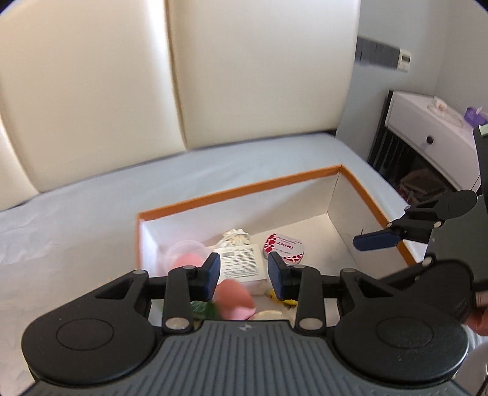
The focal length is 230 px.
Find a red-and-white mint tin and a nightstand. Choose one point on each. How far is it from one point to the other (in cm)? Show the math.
Red-and-white mint tin: at (283, 247), depth ≈ 35.0 cm
Nightstand: at (427, 143), depth ≈ 57.3 cm
Difference across the image ≈ 62.2 cm
Depth difference = 57.3 − 35.0 = 22.3 cm
Distance = √(difference across the image² + depth difference²) = √(62.2² + 22.3²) = 66.1 cm
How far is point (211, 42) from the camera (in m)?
0.380
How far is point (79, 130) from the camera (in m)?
0.410
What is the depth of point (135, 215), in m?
0.427
